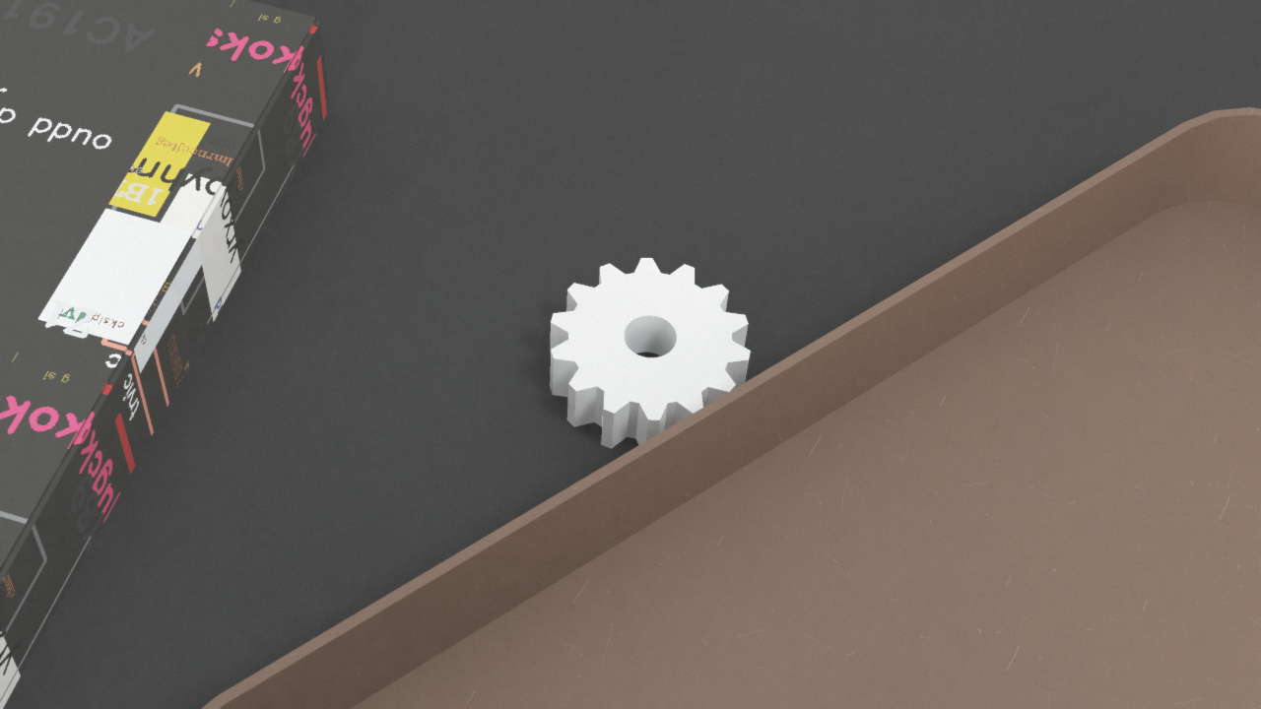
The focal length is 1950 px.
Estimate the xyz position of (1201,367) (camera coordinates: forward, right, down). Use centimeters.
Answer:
(41.1, 12.0, 0.3)

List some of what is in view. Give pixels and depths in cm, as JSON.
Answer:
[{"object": "gear", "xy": [644, 325], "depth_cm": 40.2}]

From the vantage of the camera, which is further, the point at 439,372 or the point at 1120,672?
the point at 439,372

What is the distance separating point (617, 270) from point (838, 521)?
70mm

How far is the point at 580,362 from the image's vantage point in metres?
0.391

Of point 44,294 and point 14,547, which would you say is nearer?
point 14,547

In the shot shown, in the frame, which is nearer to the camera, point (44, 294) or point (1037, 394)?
point (44, 294)

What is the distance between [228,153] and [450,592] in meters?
0.110

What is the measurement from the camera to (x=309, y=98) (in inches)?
16.93

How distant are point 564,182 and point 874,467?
0.099 meters

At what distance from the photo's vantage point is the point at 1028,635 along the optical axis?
371 millimetres

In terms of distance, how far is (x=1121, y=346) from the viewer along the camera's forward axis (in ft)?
1.355

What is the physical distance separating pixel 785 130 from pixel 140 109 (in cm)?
14.4

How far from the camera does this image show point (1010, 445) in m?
0.397

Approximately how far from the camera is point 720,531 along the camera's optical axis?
381 mm

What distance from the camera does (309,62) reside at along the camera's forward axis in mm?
424

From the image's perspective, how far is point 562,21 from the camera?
46.6 cm

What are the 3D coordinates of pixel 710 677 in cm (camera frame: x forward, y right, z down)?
(36.2, 1.5, 6.0)
